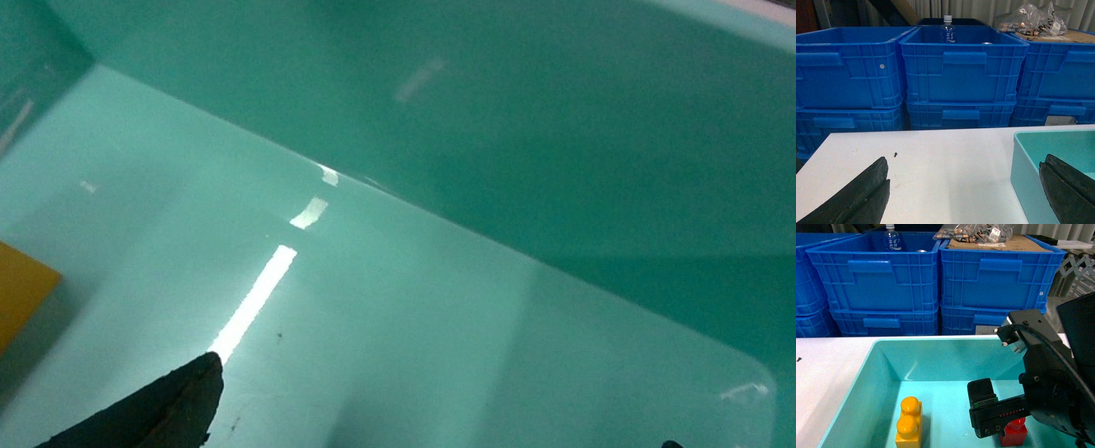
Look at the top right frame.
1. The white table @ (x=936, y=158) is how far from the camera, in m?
About 0.423m
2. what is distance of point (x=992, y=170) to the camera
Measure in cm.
About 39.1cm
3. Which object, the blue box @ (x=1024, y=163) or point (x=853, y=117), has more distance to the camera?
Point (x=853, y=117)
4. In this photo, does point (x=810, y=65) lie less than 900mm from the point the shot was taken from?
Yes
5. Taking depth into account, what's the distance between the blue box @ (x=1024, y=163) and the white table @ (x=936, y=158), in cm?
About 20.2cm
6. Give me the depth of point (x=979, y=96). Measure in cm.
About 52.3cm
